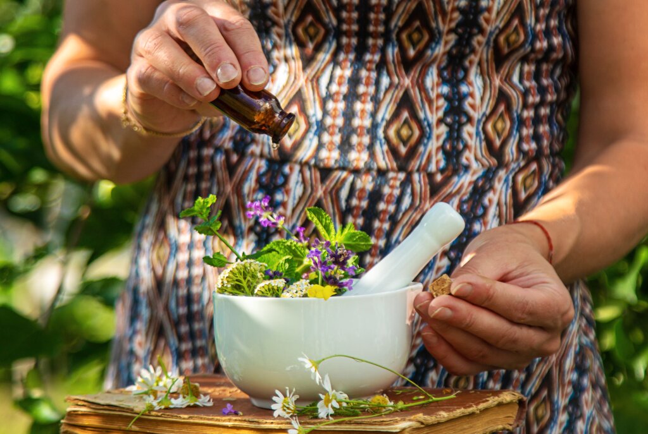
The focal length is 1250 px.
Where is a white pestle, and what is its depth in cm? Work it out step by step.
Pixel: (412, 252)
Endpoints: (343, 295), (457, 213)
Size in pixels = sqrt((457 - 343)**2 + (295 - 213)**2) = 140 px
Real size ~ 8.5 cm
Depth = focal length * real size / size in pixels = 1250 * 8.5 / 140 = 75.9 cm
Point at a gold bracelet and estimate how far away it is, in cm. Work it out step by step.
Pixel: (145, 130)
Endpoints: (122, 113), (194, 131)
Size in pixels = sqrt((194 - 122)**2 + (131 - 113)**2) = 74 px
Real size ~ 5.1 cm
Depth = focal length * real size / size in pixels = 1250 * 5.1 / 74 = 86.1 cm
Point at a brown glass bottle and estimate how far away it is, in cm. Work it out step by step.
Pixel: (254, 111)
Endpoints: (218, 95), (290, 127)
Size in pixels = sqrt((290 - 218)**2 + (127 - 95)**2) = 79 px
Real size ~ 4.6 cm
Depth = focal length * real size / size in pixels = 1250 * 4.6 / 79 = 72.8 cm
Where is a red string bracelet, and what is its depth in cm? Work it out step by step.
Pixel: (545, 235)
Endpoints: (527, 220), (552, 261)
Size in pixels = sqrt((552 - 527)**2 + (261 - 220)**2) = 48 px
Real size ~ 3.2 cm
Depth = focal length * real size / size in pixels = 1250 * 3.2 / 48 = 83.3 cm
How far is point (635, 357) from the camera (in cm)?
114.3
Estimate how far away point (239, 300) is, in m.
0.709
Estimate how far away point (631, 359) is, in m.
1.131
